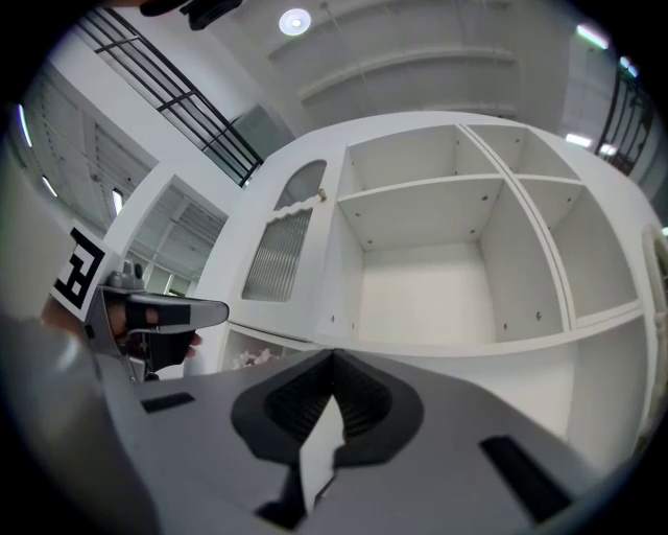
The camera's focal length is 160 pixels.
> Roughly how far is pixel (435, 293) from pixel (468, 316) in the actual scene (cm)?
~10.8 cm
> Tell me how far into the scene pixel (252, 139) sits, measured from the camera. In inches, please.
Looks like 103.3 in.
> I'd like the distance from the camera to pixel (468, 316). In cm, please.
I'd say 33.0 cm.
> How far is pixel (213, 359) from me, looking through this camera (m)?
0.701 m.
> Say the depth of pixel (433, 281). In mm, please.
Its depth is about 410 mm.
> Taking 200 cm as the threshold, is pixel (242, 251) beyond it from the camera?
no
